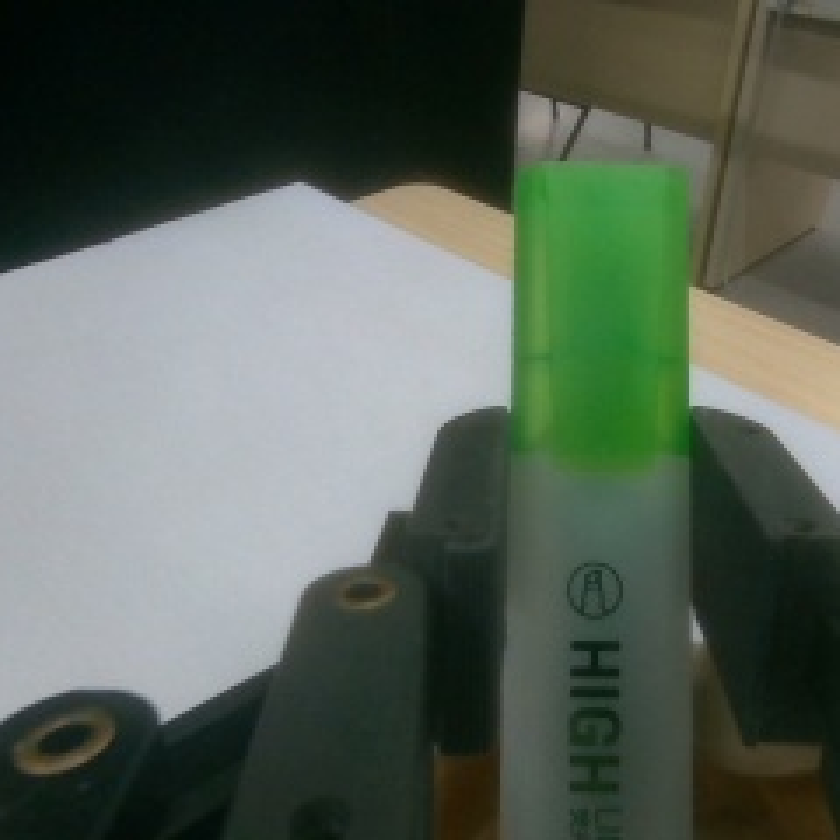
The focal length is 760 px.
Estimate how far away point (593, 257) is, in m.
0.094
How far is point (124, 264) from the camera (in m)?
0.374
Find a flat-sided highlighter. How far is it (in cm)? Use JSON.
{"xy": [596, 691], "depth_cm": 8.0}
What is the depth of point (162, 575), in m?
0.230
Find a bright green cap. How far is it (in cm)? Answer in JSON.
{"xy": [600, 411], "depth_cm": 8.8}
